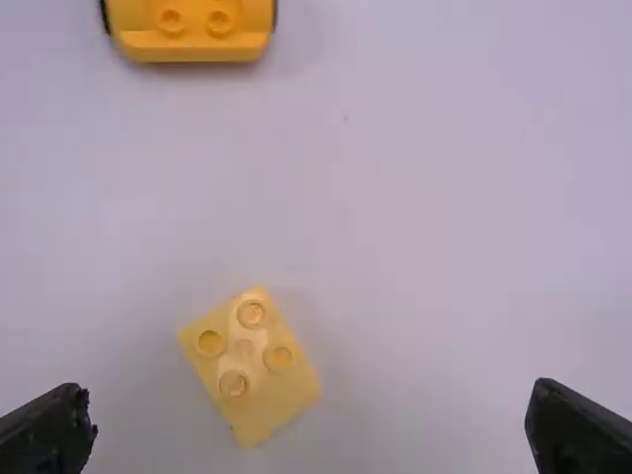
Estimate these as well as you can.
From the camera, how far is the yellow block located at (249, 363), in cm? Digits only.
14.1
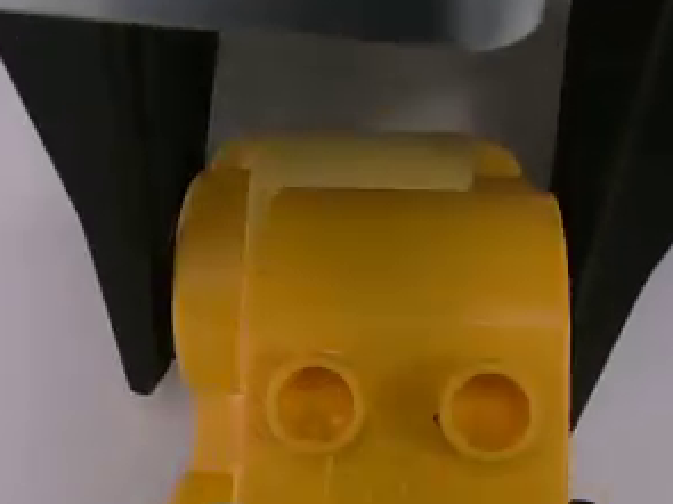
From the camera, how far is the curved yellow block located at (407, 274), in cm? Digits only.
8.9
